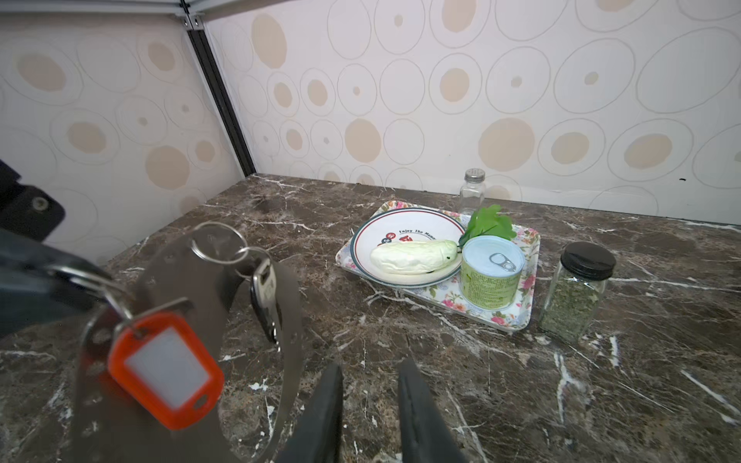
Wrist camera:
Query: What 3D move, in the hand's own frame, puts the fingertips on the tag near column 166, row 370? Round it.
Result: 3 inches to the left / 0 inches up / 0 inches back
